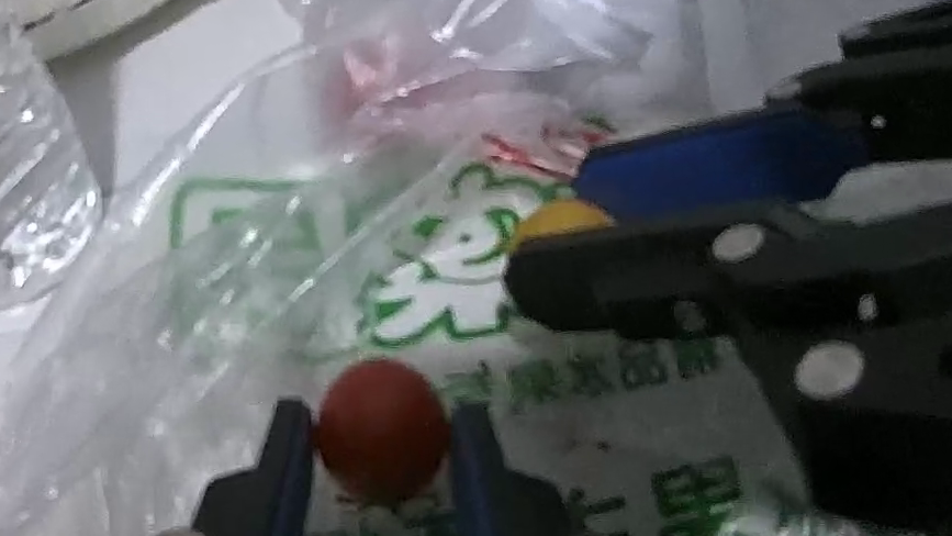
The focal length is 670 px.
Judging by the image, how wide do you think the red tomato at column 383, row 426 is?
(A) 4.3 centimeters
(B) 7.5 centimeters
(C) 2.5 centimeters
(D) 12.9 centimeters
C
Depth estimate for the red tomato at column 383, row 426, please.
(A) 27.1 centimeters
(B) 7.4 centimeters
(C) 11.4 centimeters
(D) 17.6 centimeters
C
